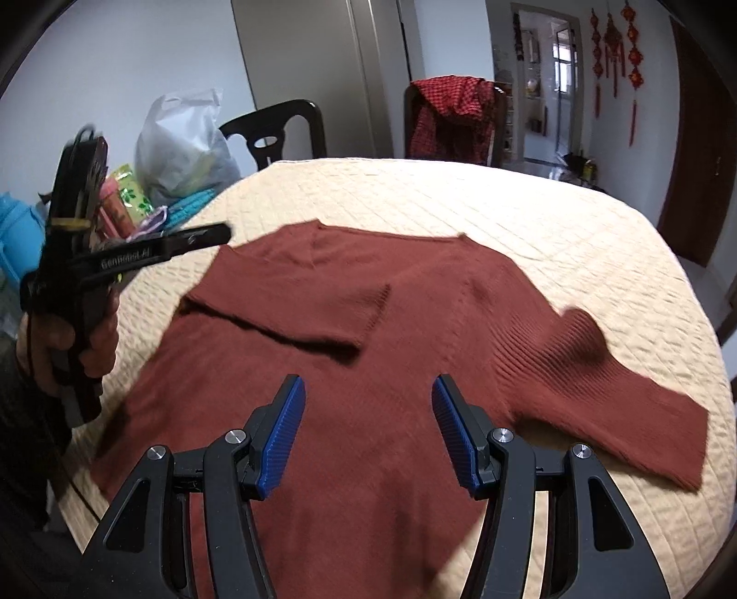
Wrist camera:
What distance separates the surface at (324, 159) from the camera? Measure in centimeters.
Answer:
~61 centimeters
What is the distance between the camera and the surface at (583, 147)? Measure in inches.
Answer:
~83 inches
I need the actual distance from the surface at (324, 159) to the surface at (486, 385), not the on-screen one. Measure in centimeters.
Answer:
~63 centimeters
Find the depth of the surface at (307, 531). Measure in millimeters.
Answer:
~122 millimeters
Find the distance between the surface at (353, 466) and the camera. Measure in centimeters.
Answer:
~15 centimeters
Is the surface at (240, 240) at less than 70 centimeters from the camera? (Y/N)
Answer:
Y
